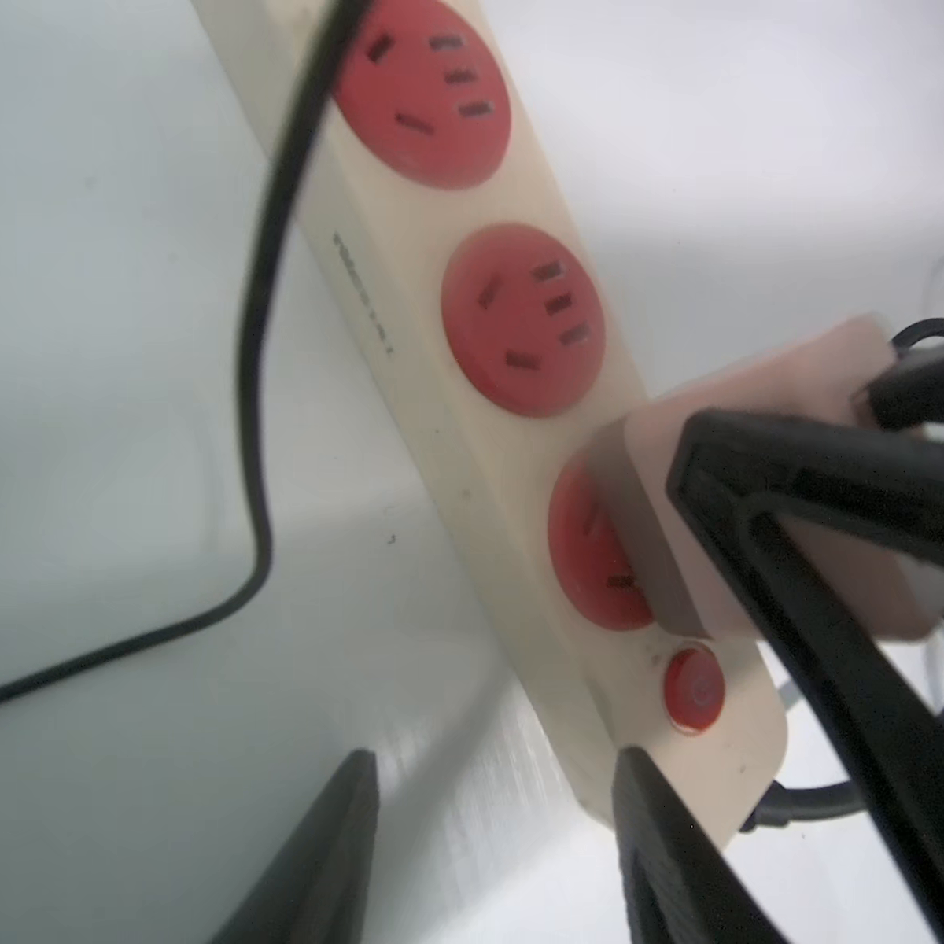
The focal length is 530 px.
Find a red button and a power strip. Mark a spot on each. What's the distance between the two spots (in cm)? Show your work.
Red button: at (691, 680), depth ≈ 11.0 cm
Power strip: at (440, 227), depth ≈ 9.8 cm
Gap across the image ≈ 9.7 cm
Depth gap = 11.0 - 9.8 = 1.2 cm
Total distance = √(gap across the image² + depth gap²) = √(9.7² + 1.2²) = 9.8 cm
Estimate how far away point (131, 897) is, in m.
0.086
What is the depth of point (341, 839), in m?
0.073
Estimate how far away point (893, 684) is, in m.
0.065
